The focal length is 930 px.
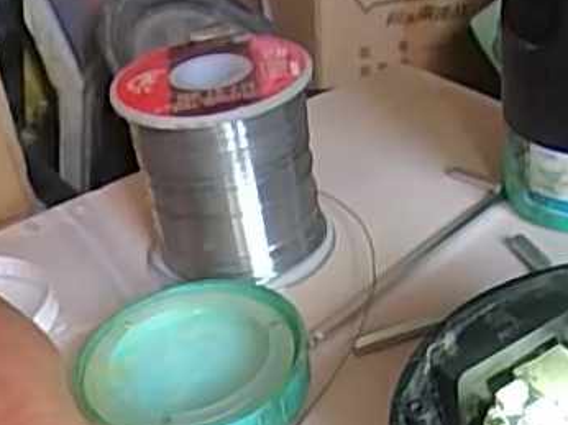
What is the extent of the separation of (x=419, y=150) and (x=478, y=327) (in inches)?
6.62

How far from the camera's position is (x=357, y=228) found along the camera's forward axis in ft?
1.085

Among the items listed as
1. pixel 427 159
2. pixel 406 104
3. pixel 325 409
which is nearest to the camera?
pixel 325 409

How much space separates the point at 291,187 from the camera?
0.301 m

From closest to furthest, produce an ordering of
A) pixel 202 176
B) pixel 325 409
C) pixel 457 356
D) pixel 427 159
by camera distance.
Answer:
pixel 457 356 < pixel 325 409 < pixel 202 176 < pixel 427 159

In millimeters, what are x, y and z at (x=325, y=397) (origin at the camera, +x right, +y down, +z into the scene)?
(12, 53, 262)

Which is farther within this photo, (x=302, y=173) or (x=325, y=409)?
(x=302, y=173)

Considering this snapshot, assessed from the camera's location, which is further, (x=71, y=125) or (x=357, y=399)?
(x=71, y=125)

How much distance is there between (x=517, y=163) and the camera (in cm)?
31.1

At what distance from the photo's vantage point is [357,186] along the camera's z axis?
1.165 feet

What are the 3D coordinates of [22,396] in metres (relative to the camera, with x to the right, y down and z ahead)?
(-0.041, 0.029, 0.148)

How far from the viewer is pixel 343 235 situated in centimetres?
33.1

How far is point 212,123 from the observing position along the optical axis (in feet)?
0.906

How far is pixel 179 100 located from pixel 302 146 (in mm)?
43

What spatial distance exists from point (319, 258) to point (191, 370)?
6.7cm

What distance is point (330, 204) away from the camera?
0.341 m

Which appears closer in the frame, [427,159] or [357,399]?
[357,399]

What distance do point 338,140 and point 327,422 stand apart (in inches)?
6.34

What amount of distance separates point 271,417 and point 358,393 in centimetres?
3.2

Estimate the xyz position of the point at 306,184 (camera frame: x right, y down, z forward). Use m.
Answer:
(0.007, -0.009, 0.307)

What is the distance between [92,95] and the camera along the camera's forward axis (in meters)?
0.906

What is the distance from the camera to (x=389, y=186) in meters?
0.355

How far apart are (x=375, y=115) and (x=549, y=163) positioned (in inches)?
4.75
